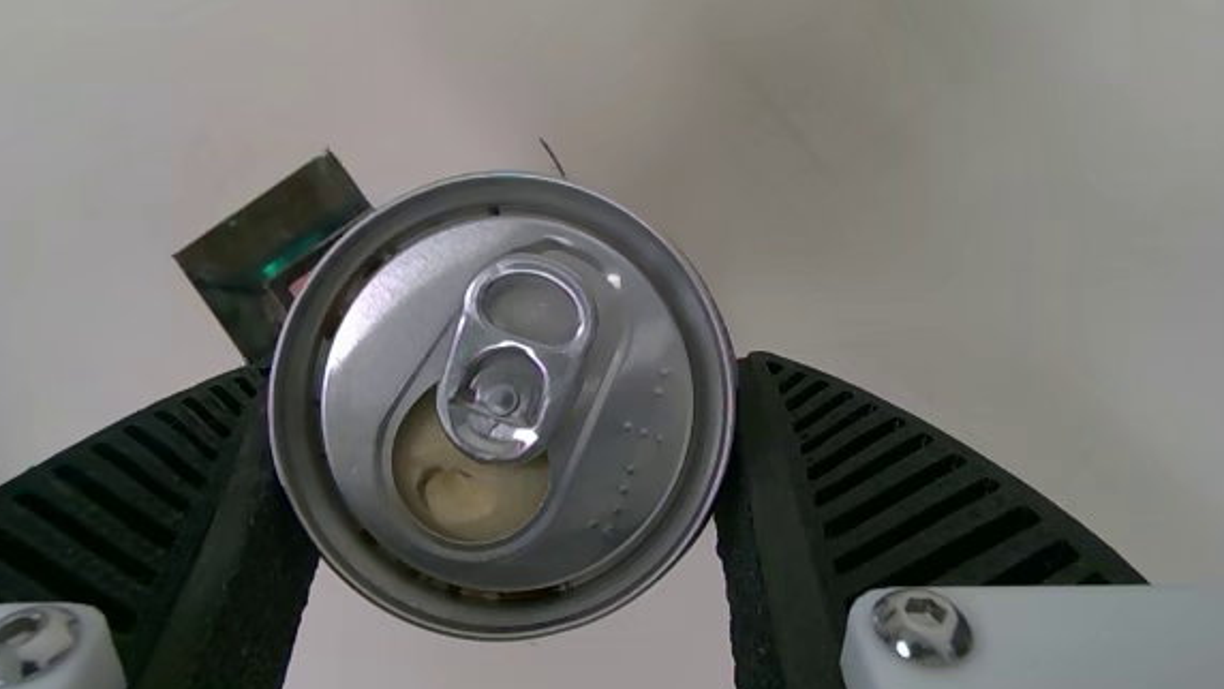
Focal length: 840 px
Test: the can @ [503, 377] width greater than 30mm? yes
